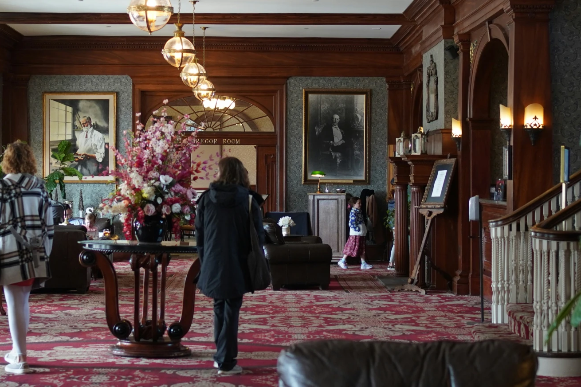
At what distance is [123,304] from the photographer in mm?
12038

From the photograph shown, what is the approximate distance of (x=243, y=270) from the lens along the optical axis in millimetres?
7570

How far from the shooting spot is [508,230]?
983cm

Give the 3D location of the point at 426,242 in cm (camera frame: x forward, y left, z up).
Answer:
(1407, -180, -64)

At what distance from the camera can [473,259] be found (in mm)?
13516

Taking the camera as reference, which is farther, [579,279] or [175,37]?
[175,37]

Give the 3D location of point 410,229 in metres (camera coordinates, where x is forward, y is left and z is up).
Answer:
(15.93, -1.79, -0.54)

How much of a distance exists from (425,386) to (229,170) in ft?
13.1

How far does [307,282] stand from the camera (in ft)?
46.9

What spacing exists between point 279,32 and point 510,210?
830cm

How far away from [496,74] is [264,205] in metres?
6.78

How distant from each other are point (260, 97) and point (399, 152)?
353cm

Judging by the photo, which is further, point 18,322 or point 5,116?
point 5,116

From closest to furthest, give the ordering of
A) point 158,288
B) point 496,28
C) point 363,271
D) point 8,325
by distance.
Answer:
point 8,325 → point 496,28 → point 158,288 → point 363,271

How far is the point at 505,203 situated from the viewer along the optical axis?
11.8m

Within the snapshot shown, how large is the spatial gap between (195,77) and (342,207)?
22.5 feet

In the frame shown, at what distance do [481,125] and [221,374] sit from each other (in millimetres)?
6741

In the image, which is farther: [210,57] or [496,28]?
[210,57]

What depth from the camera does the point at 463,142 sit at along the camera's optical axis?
44.4 feet

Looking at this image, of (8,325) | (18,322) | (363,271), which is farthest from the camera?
(363,271)

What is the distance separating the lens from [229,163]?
7.60 metres

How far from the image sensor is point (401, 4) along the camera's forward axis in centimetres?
1579

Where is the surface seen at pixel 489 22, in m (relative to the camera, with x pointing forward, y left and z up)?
(12.35, -2.33, 2.00)
